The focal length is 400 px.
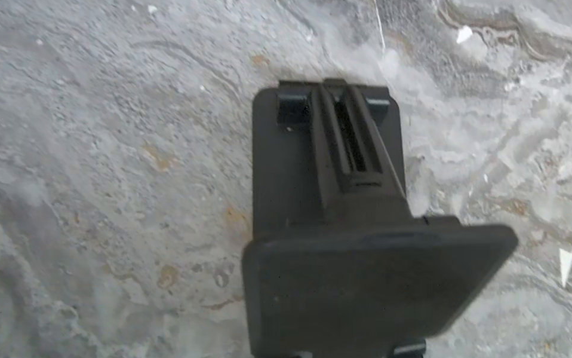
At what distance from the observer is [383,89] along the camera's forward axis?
18.6cm

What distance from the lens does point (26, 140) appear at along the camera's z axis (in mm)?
187

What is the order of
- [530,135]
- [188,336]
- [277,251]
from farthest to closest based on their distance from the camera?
[530,135] → [188,336] → [277,251]

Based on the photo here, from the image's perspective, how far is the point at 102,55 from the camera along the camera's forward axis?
7.70 inches

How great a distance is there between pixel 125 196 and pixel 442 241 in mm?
137

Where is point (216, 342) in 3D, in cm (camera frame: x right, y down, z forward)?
(-2.5, 6.1, 17.1)

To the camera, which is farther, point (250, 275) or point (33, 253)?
point (33, 253)

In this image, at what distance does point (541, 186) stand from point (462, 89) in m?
0.07

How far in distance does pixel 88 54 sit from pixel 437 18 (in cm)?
16.5

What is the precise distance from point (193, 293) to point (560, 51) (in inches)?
9.01

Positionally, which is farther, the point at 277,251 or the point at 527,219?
the point at 527,219

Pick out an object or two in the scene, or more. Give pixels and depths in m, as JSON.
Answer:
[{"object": "black folding stand", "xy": [348, 253], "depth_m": 0.085}]

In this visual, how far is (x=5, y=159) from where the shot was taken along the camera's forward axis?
0.18 metres

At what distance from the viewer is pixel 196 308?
0.17m

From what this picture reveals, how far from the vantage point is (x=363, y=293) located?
0.326 feet

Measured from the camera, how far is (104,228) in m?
0.18

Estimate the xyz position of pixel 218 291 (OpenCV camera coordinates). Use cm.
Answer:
(-2.5, 4.4, 17.5)

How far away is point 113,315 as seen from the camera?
0.17 meters
